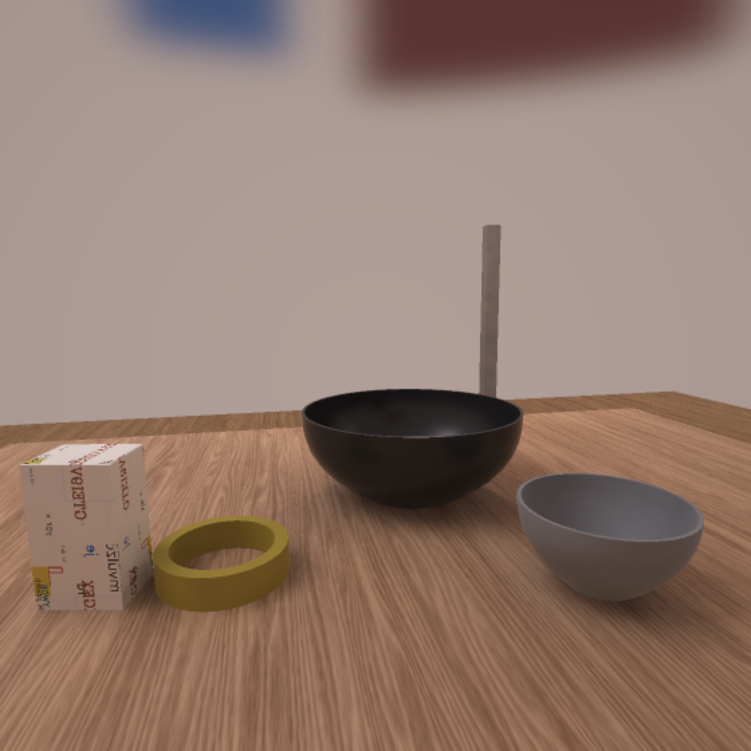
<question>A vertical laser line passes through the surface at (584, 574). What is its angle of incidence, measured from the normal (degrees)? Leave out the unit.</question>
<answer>59</answer>
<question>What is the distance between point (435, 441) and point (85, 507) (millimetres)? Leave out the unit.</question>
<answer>256</answer>
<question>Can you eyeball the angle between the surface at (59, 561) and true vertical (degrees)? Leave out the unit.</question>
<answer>0</answer>
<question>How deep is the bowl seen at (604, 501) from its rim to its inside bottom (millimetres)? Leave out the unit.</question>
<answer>58</answer>
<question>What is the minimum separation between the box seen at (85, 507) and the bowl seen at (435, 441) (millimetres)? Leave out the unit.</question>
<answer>151</answer>
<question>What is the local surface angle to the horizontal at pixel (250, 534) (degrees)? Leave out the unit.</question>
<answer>90</answer>
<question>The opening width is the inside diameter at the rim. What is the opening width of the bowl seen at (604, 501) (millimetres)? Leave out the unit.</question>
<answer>112</answer>
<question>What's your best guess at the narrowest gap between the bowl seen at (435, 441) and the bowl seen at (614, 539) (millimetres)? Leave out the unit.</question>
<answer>52</answer>
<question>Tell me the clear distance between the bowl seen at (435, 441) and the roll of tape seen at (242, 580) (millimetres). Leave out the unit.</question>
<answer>75</answer>
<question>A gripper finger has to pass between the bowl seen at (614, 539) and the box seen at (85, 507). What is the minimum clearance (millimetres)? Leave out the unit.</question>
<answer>267</answer>
